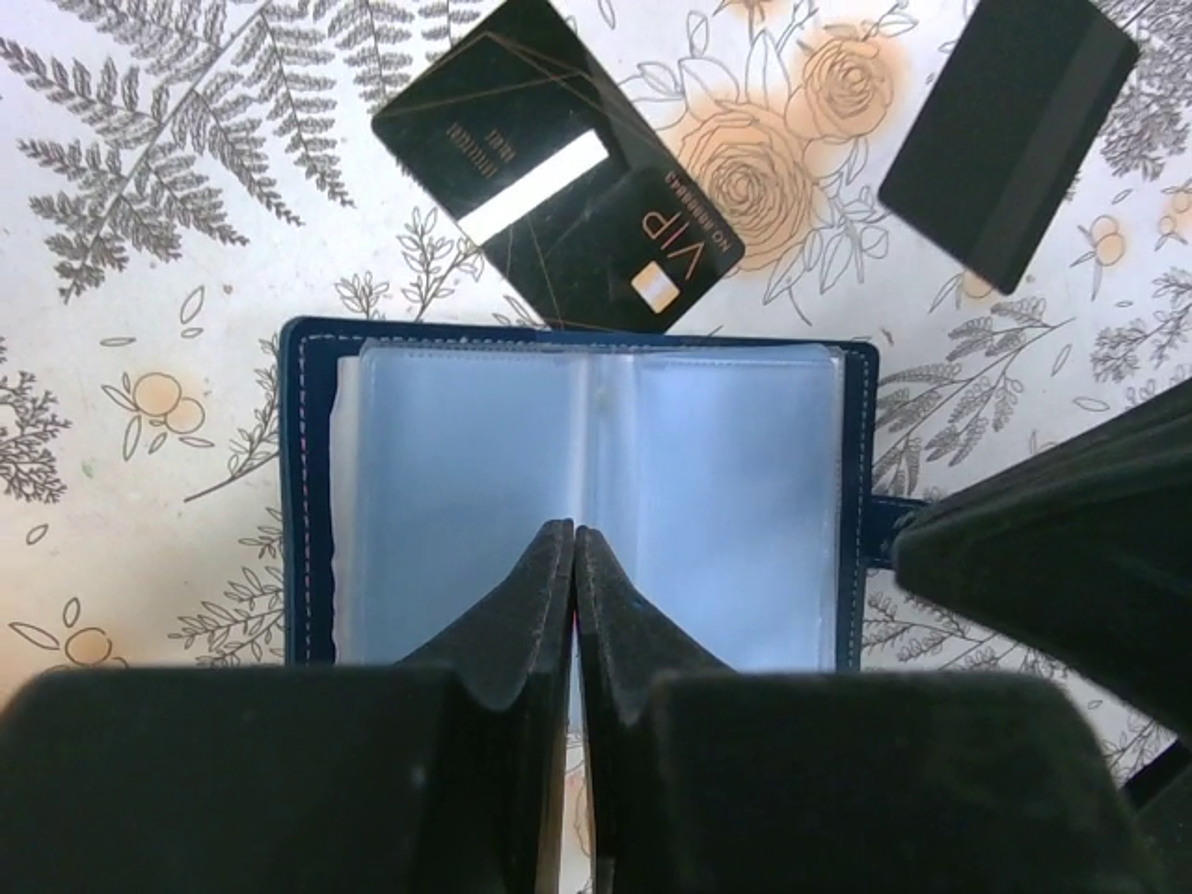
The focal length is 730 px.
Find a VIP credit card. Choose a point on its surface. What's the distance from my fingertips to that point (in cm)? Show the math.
Where the fingertips would meet: pixel (573, 542), depth ≈ 14.9 cm
VIP credit card: pixel (514, 129), depth ≈ 17.7 cm
Forward = object depth - fingertip depth = 17.7 - 14.9 = 2.8 cm
Right of the fingertips ≈ -1.5 cm
Down from the fingertips ≈ -9.7 cm
Distance = √(forward² + right² + down²) = √(2.8² + (-1.5)² + (-9.7)²) = 10.2 cm
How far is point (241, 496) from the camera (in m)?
0.172
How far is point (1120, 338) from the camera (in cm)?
22.4
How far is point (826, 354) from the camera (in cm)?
19.2
